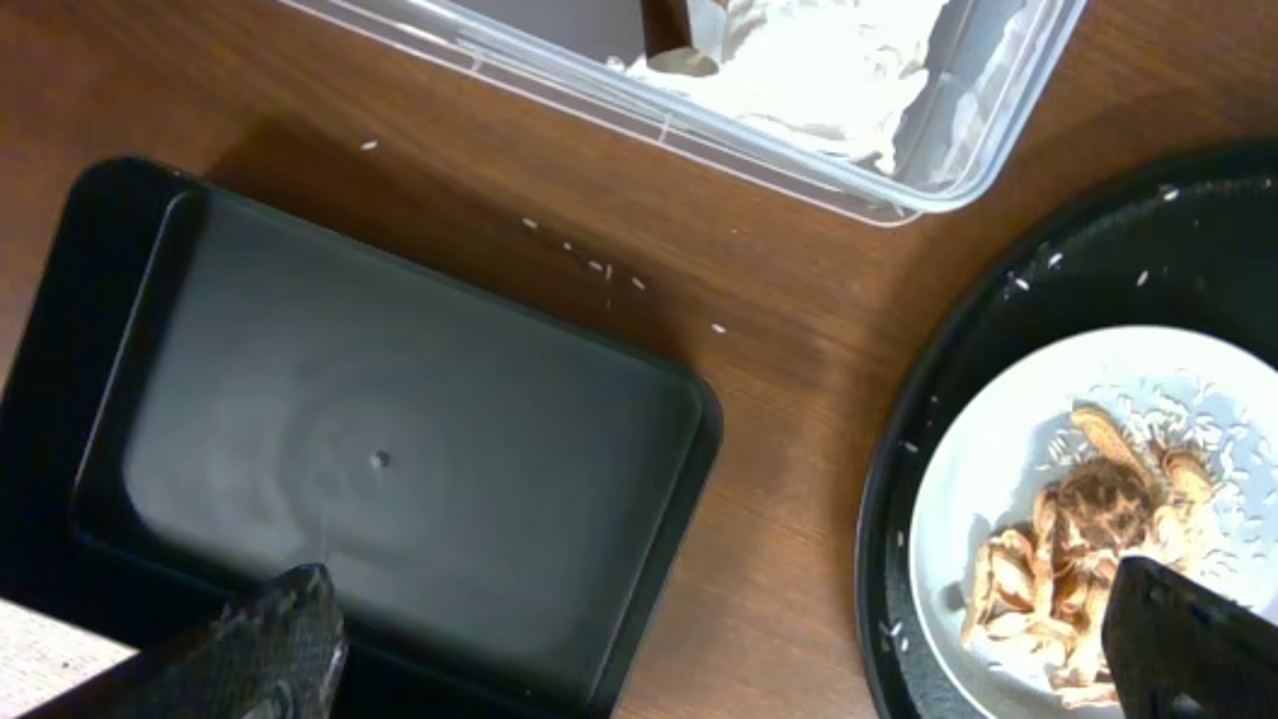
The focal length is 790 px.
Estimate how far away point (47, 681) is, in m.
0.357
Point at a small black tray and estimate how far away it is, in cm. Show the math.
Pixel: (289, 405)
Endpoints: (18, 358), (653, 601)
Apparent size = √((653 − 18)² + (601 − 358)²) = 680 px
Physical size ≈ 27.7 cm
Distance from the camera = focal length × physical size / apparent size = 790 × 27.7 / 680 = 32.2 cm
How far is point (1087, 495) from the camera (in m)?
0.336
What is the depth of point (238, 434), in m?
0.348
